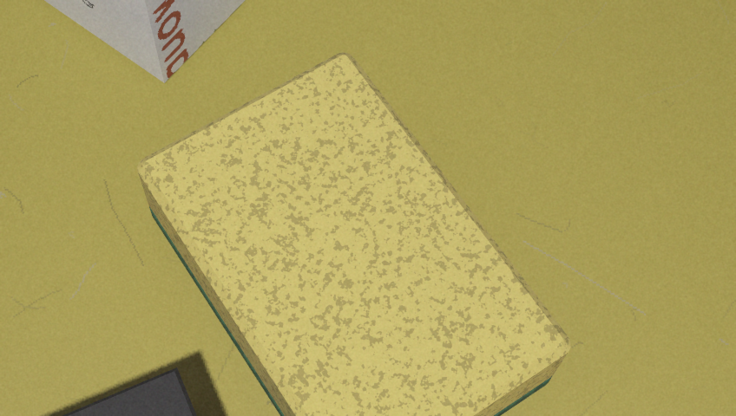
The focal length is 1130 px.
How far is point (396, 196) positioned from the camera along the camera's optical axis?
26.3 cm

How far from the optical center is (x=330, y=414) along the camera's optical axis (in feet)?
0.788

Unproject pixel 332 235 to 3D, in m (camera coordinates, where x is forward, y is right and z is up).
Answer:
(0.258, -0.008, -0.006)

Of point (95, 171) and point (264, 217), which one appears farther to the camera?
point (95, 171)

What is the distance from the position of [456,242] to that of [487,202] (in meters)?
0.038

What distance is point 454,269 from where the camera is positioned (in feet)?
0.838

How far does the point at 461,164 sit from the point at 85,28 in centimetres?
11.0

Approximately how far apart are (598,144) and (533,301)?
6.7 cm

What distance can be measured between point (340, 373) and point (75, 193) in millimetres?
92

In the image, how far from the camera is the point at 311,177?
0.264m

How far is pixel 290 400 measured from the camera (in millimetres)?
242

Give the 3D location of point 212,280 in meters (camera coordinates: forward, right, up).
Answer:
(0.253, -0.035, -0.016)

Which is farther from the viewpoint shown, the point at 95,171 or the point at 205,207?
the point at 95,171

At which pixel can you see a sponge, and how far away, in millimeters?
(348,257), 256 millimeters

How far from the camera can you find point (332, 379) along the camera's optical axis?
0.799 ft

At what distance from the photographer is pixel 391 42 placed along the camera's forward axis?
31.4 centimetres

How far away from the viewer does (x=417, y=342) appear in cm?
24.8
